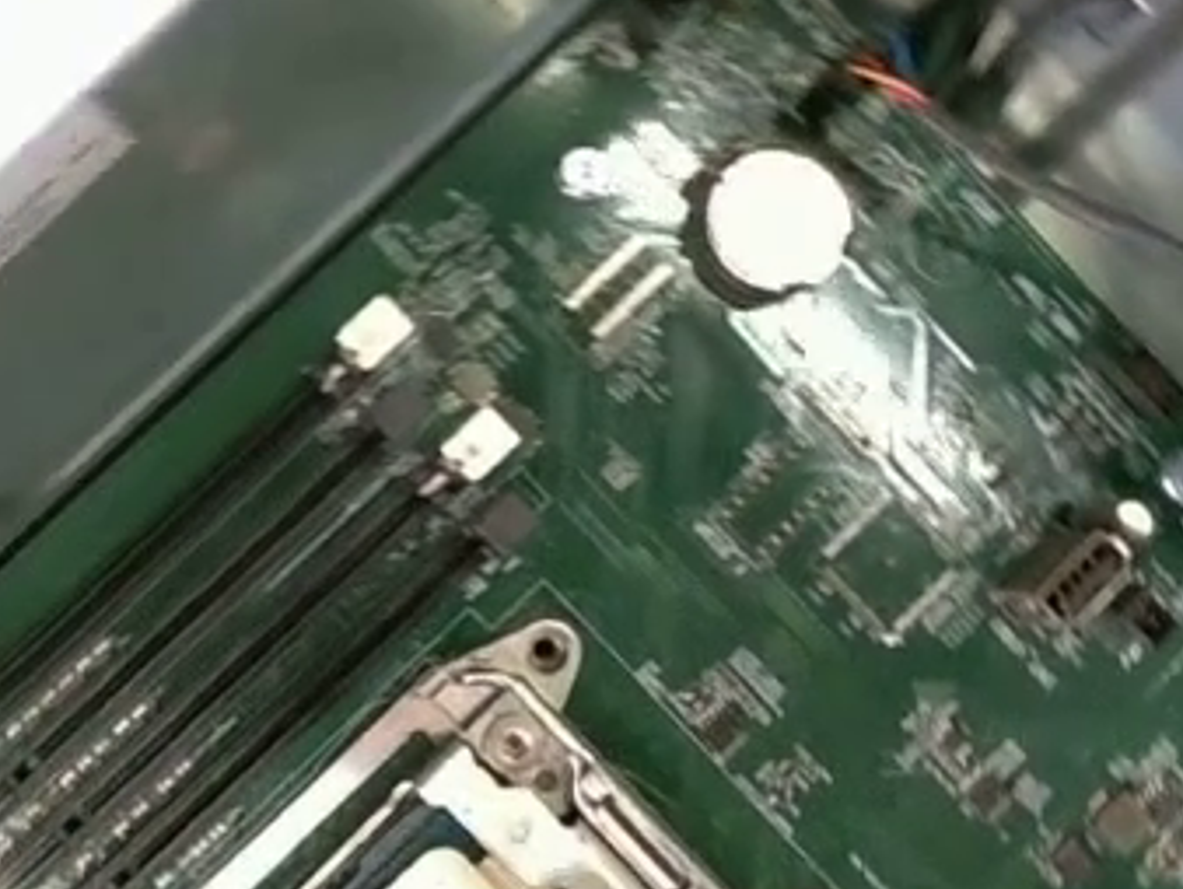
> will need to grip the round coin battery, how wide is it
25 mm
